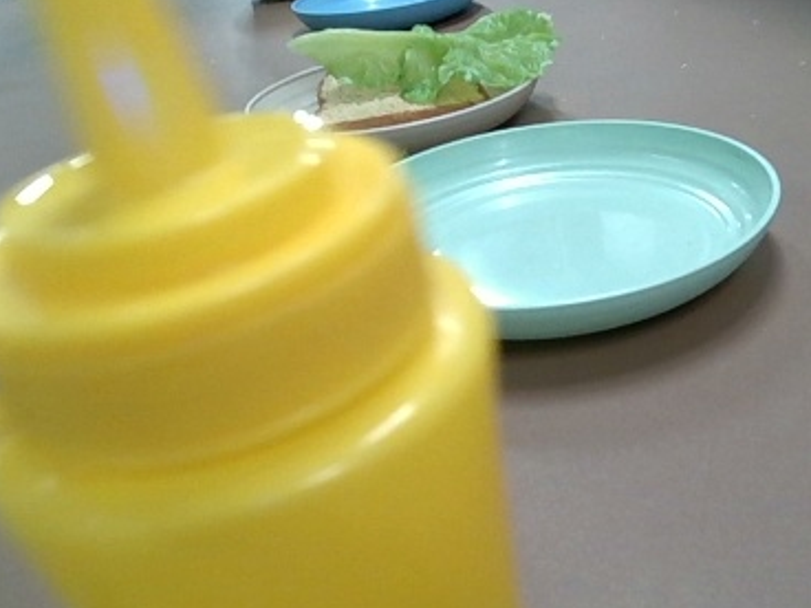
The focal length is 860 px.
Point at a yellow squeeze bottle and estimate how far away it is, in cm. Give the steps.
Pixel: (239, 457)
Edge pixels: (45, 572), (424, 252)
Size in the image = sqrt((424 - 45)^2 + (572 - 252)^2) = 496 px
Actual size: about 3.8 cm
Distance = focal length * actual size / size in the image = 860 * 3.8 / 496 = 6.6 cm
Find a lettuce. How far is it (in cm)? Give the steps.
Pixel: (435, 67)
Edge pixels: (330, 73), (551, 49)
Size in the image = sqrt((551 - 330)^2 + (73 - 49)^2) = 222 px
Actual size: about 14.4 cm
Distance = focal length * actual size / size in the image = 860 * 14.4 / 222 = 55.8 cm
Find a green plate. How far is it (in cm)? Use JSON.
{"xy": [580, 225], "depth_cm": 39.3}
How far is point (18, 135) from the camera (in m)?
0.674
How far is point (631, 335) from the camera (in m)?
0.320
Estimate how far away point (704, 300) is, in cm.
33.5
